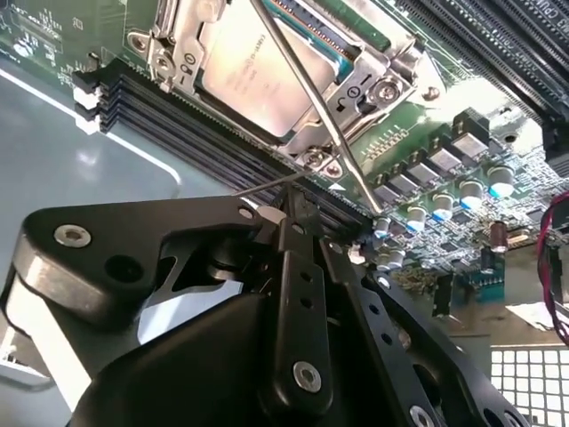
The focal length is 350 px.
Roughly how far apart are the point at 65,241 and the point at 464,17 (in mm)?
108

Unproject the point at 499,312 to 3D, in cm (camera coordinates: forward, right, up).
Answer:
(17.9, 11.1, -5.1)

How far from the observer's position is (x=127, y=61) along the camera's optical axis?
0.146 metres

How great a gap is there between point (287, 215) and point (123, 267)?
0.232 feet

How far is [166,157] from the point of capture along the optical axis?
0.190m

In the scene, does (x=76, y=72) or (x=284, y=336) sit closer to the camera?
(x=284, y=336)

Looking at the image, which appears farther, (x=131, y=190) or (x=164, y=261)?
(x=131, y=190)

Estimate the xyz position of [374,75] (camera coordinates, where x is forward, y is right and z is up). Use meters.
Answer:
(0.108, 0.028, 0.042)

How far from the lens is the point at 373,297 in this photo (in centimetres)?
9.7

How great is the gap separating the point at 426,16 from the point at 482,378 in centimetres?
9.7

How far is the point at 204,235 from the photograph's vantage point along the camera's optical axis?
0.316ft

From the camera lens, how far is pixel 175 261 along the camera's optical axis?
3.71 inches

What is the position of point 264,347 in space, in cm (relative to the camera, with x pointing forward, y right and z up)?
(6.9, -0.4, -2.7)

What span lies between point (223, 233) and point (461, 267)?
0.146m

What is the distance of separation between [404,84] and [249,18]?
5.1 centimetres

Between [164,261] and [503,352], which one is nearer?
[164,261]

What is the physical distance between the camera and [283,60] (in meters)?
0.112

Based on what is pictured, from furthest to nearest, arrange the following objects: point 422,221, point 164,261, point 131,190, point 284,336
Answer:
point 131,190, point 422,221, point 164,261, point 284,336

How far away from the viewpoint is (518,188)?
0.436 ft

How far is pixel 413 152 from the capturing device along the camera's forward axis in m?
0.136

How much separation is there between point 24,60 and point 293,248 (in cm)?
16.6

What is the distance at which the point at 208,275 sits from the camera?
0.106 metres

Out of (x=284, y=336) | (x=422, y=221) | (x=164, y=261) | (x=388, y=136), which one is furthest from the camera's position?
(x=422, y=221)
